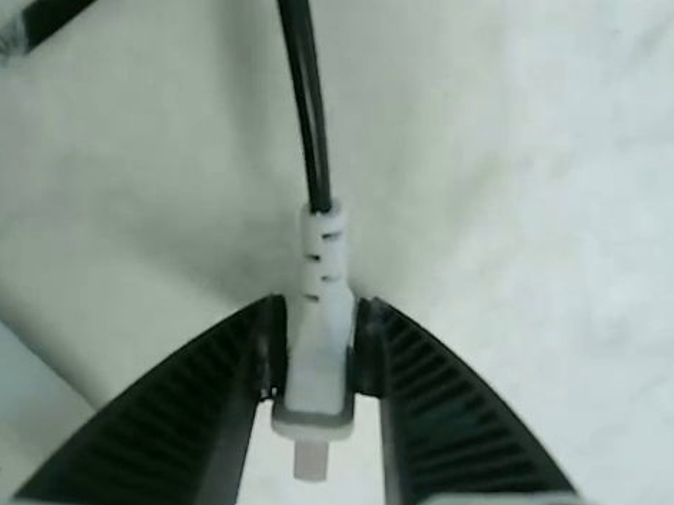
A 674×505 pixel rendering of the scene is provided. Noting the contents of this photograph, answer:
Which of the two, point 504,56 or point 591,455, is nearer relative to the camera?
point 504,56

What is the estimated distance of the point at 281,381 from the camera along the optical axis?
118 millimetres

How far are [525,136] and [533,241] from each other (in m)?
0.020

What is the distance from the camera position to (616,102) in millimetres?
108

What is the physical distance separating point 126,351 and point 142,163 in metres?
0.039

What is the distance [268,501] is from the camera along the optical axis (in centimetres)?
14.5

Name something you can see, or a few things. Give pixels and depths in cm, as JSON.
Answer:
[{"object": "white plug", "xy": [315, 391], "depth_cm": 11.7}]

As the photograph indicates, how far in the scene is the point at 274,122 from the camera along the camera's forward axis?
0.355 feet

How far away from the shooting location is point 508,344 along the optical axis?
0.128 metres

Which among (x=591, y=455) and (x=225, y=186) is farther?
(x=591, y=455)

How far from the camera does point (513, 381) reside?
132 millimetres

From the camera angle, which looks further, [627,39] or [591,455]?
[591,455]

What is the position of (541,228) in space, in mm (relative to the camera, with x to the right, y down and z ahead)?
(37, -4, 117)

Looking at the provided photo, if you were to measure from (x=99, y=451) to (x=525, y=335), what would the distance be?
0.080 meters

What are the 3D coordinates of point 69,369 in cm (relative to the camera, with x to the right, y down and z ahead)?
(-5.3, 2.3, 12.9)

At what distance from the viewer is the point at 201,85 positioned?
0.105 metres

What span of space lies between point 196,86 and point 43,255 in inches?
1.70

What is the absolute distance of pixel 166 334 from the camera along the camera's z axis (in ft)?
0.413
